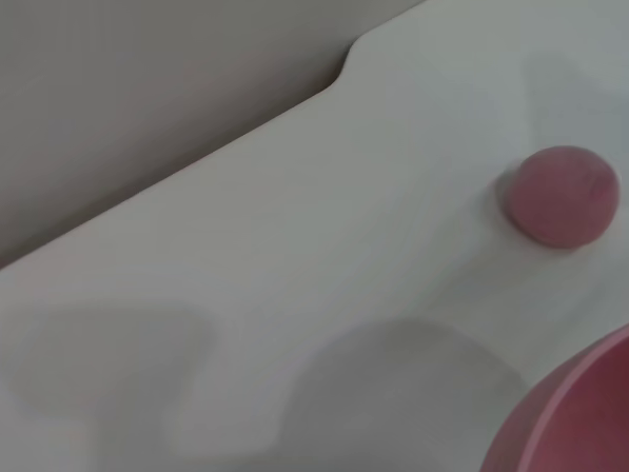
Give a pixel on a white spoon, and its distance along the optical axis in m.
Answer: This photo doesn't show any white spoon.
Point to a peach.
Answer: <563, 195>
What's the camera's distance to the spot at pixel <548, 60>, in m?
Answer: It's 0.488 m away.
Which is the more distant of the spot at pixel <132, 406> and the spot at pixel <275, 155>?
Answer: The spot at pixel <275, 155> is the more distant one.
